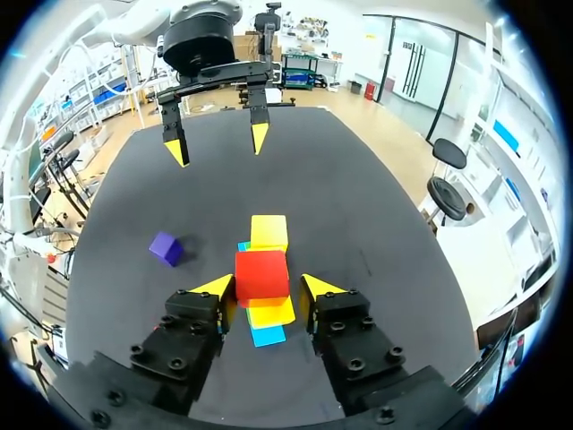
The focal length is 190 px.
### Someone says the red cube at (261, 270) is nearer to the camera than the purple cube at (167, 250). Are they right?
yes

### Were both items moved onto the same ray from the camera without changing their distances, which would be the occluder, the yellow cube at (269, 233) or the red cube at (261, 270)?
the red cube

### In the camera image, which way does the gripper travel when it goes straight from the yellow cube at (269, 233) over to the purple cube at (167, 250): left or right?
left

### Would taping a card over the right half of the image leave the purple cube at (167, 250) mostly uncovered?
yes

